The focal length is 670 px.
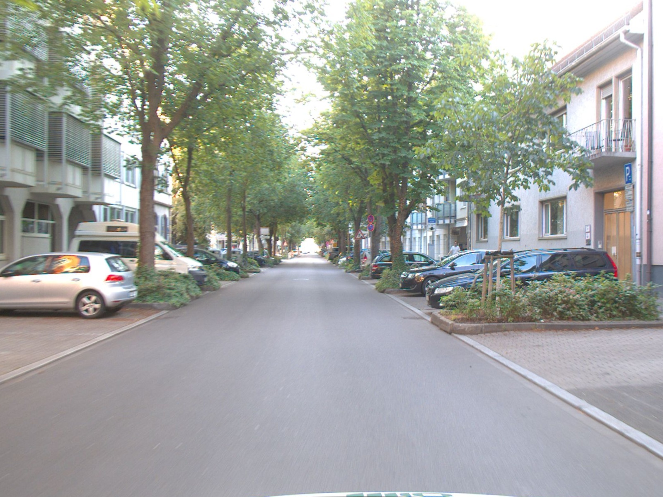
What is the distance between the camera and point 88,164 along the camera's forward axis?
28369 mm

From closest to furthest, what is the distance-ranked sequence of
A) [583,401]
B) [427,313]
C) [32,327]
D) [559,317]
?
[583,401] < [559,317] < [32,327] < [427,313]

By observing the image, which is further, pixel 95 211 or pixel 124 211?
pixel 124 211

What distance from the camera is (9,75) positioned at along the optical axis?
14369mm

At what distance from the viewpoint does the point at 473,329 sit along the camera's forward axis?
12578 millimetres

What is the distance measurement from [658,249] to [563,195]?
7329mm

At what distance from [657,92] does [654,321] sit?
776cm

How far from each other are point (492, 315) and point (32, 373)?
26.5ft

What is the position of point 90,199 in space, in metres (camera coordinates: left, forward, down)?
(10.70, 30.36, -2.07)

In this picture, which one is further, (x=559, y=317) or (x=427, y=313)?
(x=427, y=313)

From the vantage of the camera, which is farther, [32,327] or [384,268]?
[384,268]

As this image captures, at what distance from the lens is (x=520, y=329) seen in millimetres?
12516

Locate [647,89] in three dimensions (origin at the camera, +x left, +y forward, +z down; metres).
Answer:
(-8.82, 18.27, -4.25)

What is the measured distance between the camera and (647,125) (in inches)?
720

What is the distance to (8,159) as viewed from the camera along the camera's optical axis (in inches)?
822

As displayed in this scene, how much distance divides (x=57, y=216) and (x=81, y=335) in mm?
17520

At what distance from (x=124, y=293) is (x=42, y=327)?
2.29m

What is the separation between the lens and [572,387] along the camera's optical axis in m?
7.60

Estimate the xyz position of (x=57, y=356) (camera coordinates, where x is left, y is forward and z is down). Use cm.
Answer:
(425, 1061, 160)

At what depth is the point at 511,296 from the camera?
1292 centimetres

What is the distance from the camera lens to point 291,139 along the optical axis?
112 feet

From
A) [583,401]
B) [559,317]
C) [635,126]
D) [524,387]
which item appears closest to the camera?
[583,401]

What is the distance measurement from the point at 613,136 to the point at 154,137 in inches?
553
